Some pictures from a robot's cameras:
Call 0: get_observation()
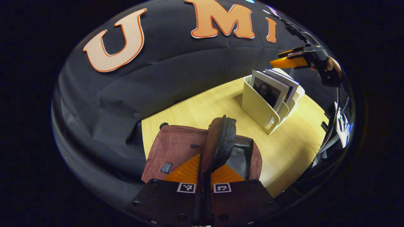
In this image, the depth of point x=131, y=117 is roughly 482 mm.
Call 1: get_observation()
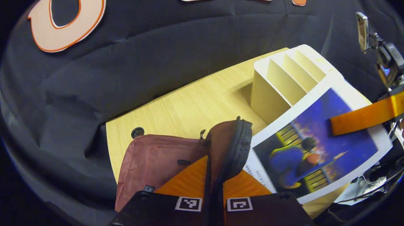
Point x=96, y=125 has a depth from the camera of 496 mm.
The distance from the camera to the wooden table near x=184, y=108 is 560 mm.
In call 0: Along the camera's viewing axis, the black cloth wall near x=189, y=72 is 442 mm out.
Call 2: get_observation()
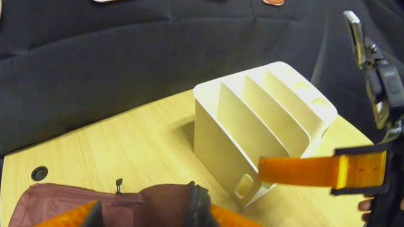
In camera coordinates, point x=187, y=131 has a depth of 572 mm.
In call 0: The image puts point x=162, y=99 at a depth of 509 mm.
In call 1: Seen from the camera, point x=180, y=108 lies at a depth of 562 mm.
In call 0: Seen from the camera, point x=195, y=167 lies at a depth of 102 mm.
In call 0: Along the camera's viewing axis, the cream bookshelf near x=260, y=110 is 376 mm out.
